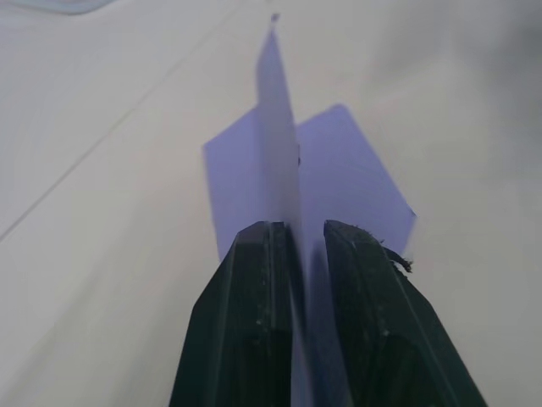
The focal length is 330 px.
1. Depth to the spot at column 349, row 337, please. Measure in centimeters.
7.1 centimeters
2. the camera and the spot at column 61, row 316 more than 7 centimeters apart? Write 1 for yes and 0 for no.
1
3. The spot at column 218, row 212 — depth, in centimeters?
14.0 centimeters
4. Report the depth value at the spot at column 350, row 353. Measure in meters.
0.070 meters
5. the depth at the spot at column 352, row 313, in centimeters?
6.8 centimeters
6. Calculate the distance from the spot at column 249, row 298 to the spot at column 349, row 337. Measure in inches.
1.0 inches
